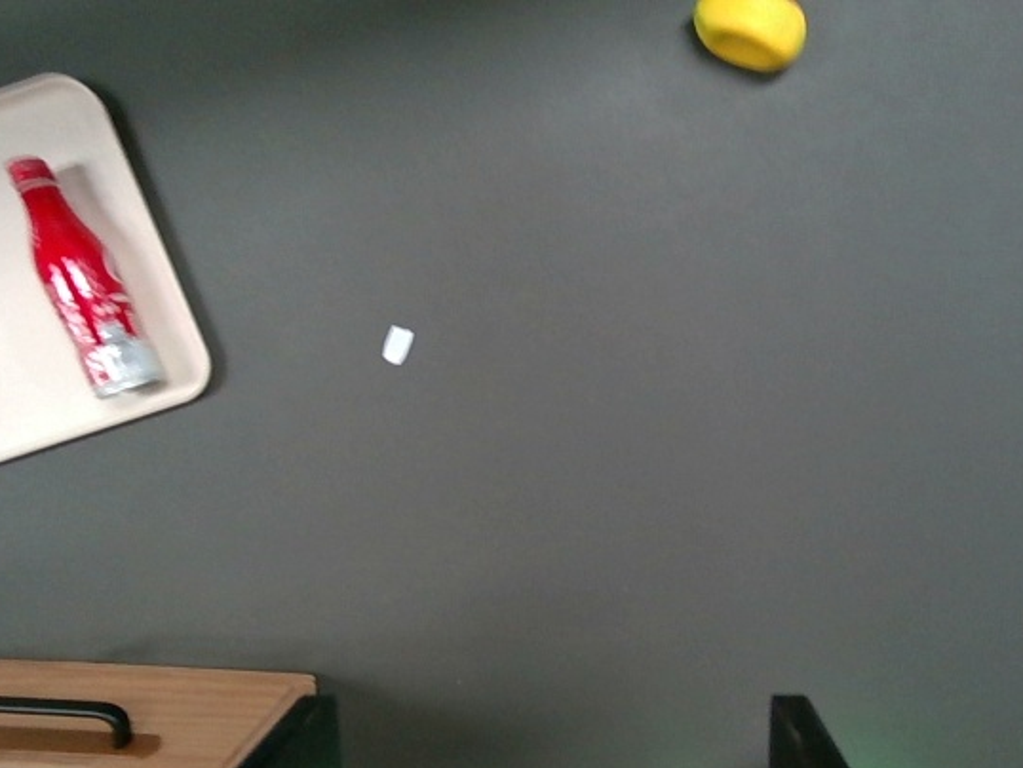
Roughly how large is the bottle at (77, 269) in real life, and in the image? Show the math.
Physical size ~ 18.9 cm
Edges: (27, 157), (130, 388)
Apparent size = sqrt((130 - 27)**2 + (388 - 157)**2) = 253 px
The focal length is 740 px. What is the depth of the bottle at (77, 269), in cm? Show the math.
Distance = focal length * physical size / apparent size = 740 * 18.9 / 253 = 55.3 cm
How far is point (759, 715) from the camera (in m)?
0.69
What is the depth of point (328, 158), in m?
0.60
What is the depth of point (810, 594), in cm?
67.1
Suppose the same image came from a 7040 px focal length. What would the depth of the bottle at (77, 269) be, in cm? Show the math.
Distance = focal length * physical size / apparent size = 7040 * 18.9 / 253 = 525.9 cm
